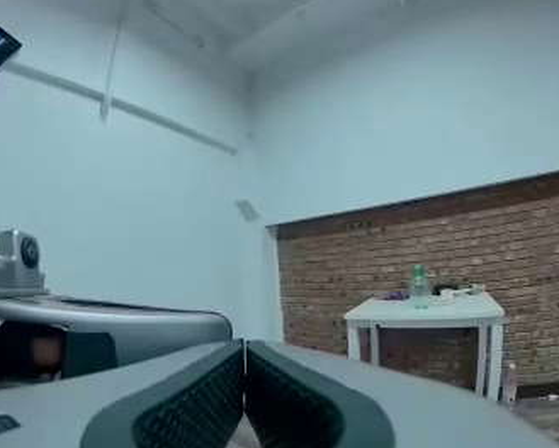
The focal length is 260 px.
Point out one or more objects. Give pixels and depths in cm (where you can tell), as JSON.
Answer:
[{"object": "brick wall", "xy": [544, 253]}, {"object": "green bottle", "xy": [417, 280], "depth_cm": 133.9}]

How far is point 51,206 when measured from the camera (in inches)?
41.31

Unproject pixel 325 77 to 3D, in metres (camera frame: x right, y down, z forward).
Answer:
(0.419, -1.248, 2.006)

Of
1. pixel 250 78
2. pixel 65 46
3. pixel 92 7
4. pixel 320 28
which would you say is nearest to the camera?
pixel 65 46

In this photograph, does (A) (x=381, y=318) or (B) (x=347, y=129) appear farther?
(B) (x=347, y=129)

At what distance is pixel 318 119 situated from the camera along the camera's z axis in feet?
6.692

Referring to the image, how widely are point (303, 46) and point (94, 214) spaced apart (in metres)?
2.270

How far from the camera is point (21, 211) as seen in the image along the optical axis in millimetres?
910

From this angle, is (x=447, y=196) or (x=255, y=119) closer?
(x=447, y=196)

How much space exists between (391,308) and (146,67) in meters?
2.392

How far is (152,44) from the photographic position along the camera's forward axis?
168.1 centimetres

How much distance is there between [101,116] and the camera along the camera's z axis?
52.15 inches

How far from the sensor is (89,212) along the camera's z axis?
1.222 meters

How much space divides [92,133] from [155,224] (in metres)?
0.729

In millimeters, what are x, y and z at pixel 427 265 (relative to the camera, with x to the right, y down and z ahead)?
(1025, 287, 1671)

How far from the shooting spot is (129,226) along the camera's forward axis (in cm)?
142.5

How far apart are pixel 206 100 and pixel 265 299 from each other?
1879mm

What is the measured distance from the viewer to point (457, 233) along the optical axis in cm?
157.1
